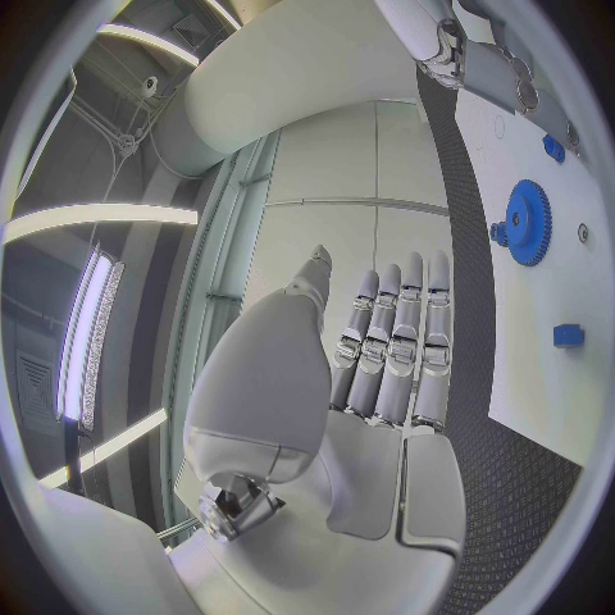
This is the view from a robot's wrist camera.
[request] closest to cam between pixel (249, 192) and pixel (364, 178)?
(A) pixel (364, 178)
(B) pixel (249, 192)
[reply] A
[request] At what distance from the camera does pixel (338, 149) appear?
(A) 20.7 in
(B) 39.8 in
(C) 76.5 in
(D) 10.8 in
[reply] B
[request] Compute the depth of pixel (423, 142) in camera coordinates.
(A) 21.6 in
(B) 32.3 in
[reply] B
